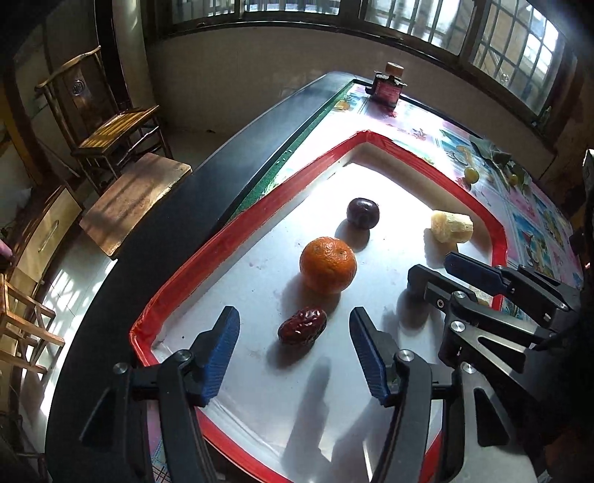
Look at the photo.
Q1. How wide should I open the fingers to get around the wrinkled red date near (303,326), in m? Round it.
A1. 0.03 metres

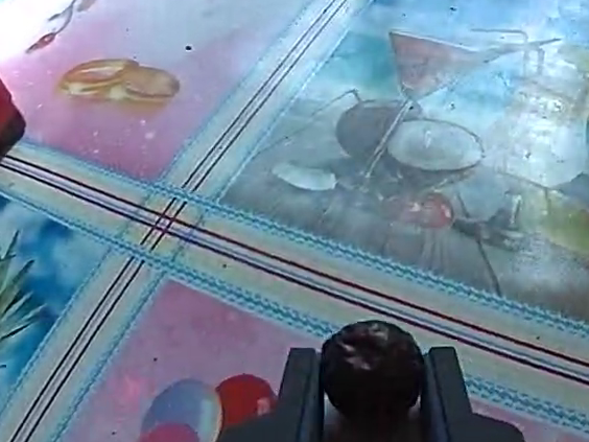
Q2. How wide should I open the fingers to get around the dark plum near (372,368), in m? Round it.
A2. 0.02 metres

